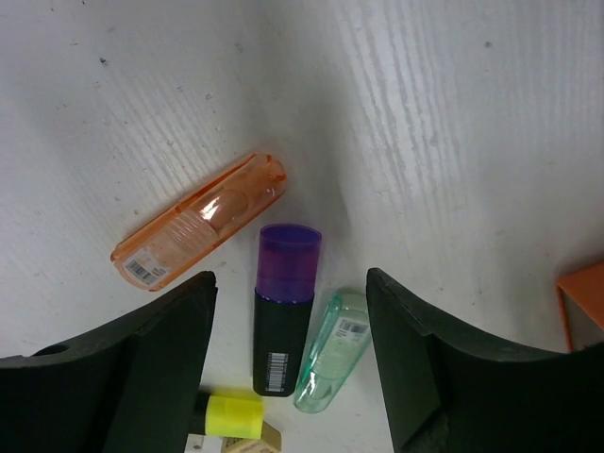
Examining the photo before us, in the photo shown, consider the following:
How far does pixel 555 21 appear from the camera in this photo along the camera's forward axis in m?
0.126

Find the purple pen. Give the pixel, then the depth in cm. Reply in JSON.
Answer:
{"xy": [284, 326], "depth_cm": 17.4}

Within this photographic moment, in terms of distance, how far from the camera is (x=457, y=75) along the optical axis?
0.441ft

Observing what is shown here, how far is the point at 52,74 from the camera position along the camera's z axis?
0.430 ft

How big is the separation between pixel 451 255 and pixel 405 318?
0.300ft

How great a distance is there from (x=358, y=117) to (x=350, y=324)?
0.310ft

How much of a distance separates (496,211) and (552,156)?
30 millimetres

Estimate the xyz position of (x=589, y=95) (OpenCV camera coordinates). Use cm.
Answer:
(10.7, -5.0, 13.9)

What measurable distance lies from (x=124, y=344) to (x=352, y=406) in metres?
0.186

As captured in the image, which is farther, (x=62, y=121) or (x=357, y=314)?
(x=357, y=314)

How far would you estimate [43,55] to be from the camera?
0.421 feet

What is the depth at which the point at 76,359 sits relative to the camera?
6.4cm

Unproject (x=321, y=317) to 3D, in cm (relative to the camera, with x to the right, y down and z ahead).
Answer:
(0.9, 4.5, 19.0)

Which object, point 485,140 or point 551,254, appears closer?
point 485,140

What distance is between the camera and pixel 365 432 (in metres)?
0.242

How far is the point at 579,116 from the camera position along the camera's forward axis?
0.142 m

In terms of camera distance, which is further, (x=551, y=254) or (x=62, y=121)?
(x=551, y=254)

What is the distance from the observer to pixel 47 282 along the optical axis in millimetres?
177
